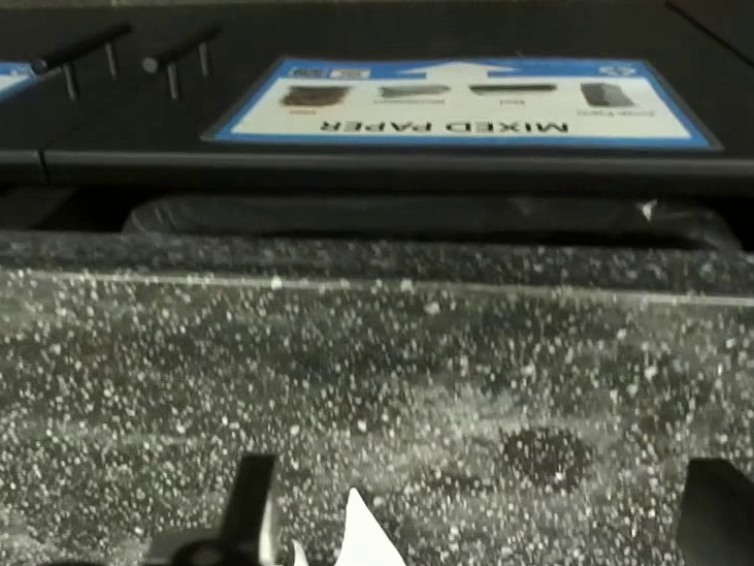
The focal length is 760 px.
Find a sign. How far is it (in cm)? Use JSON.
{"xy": [529, 101], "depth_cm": 50.0}
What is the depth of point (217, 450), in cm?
31.3
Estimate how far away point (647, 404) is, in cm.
26.9
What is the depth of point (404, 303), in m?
0.262
